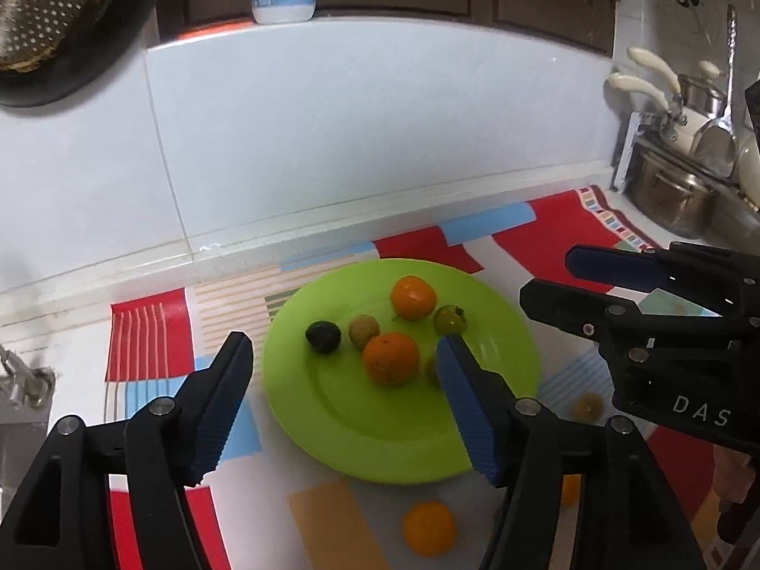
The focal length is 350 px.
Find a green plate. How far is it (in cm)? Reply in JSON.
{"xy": [349, 425], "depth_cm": 21.8}
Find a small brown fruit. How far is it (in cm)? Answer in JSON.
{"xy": [364, 330], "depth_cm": 26.9}
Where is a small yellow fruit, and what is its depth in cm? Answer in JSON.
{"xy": [587, 407], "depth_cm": 19.1}
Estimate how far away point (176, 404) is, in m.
0.074
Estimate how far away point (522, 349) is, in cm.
24.8
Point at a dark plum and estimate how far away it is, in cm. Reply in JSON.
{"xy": [322, 335], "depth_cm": 26.4}
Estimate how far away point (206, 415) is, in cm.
7.5
